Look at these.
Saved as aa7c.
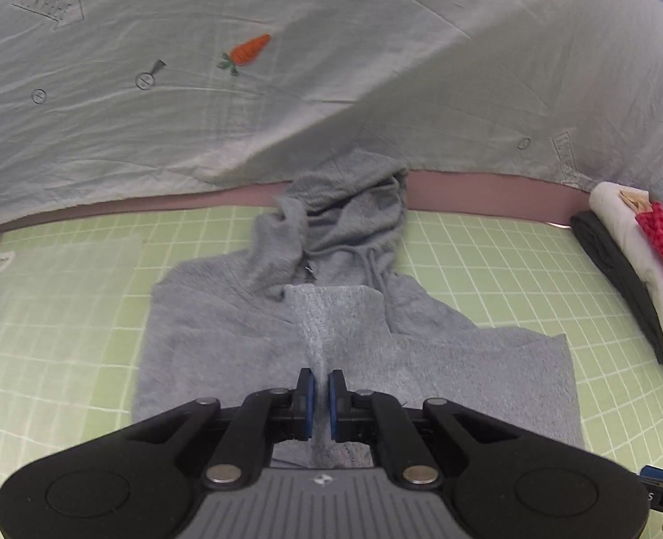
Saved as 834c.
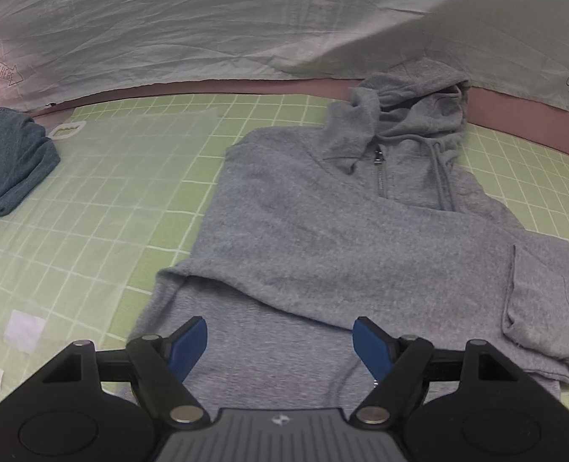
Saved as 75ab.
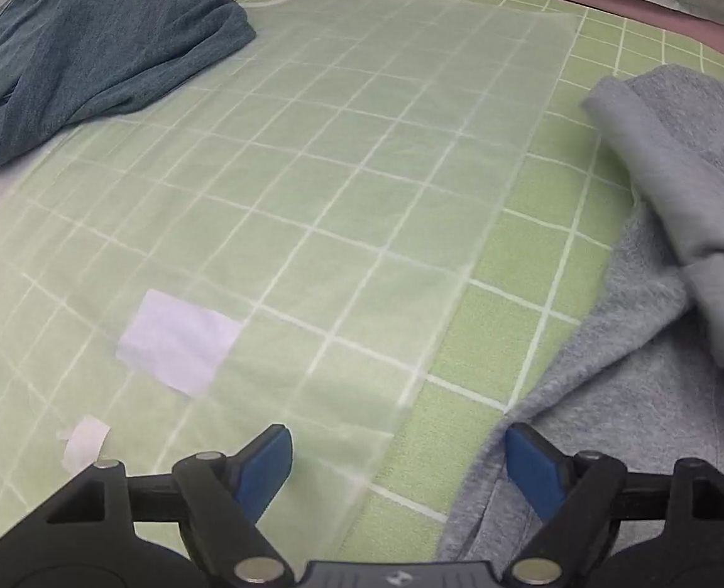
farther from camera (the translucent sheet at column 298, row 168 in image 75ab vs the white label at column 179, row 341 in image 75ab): The translucent sheet.
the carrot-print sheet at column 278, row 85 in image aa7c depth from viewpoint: 37.2 centimeters.
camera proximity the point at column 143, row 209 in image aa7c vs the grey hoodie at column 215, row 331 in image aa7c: The grey hoodie at column 215, row 331 in image aa7c.
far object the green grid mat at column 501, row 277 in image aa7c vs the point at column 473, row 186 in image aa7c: The point at column 473, row 186 in image aa7c.
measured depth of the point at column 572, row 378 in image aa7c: 27.8 centimeters.
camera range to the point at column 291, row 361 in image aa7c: 27.8 centimeters.
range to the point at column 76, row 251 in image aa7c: 38.1 centimeters.
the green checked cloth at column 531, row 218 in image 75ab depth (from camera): 21.3 centimeters.
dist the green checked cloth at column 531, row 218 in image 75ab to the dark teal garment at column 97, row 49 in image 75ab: 41.4 centimeters.
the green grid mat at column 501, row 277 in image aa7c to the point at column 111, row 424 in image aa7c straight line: 48.0 centimeters.
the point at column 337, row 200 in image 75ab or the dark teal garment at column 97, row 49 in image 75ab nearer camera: The point at column 337, row 200 in image 75ab.
